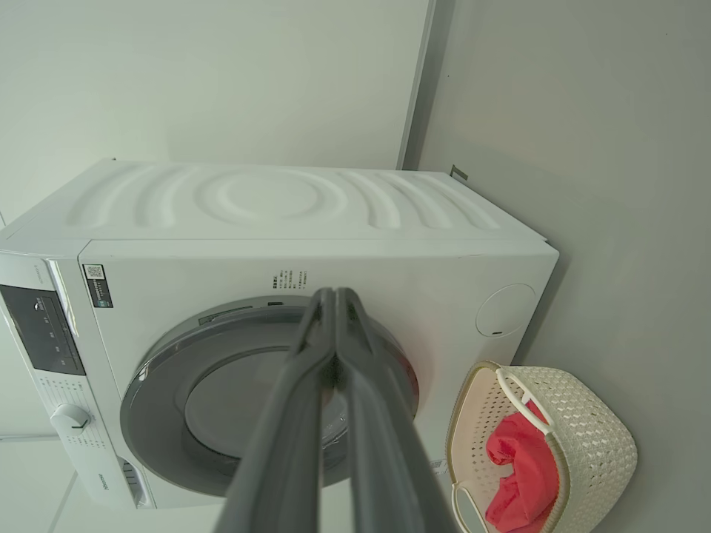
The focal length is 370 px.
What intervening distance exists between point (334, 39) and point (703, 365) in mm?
910

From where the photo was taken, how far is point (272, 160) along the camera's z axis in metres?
0.962

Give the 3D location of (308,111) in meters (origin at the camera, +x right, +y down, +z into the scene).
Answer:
(-0.123, -0.392, 0.938)

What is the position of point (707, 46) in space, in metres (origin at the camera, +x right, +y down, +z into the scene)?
(0.325, -0.204, 0.356)

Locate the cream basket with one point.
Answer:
(588, 437)

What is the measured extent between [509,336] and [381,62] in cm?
72.8

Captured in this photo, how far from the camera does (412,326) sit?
0.523 metres

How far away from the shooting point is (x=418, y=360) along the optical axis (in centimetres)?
56.3

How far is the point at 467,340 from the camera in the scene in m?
0.559

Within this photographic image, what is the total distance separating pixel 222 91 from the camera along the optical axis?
87.1 cm

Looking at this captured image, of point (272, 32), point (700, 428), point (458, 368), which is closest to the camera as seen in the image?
point (700, 428)

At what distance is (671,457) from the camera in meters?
0.415

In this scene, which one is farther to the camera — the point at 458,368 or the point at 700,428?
the point at 458,368

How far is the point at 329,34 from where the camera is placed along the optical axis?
87.9cm

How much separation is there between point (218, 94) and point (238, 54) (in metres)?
0.099

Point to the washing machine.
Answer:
(292, 214)

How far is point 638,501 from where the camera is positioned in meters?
0.439

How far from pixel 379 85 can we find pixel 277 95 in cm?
25.8
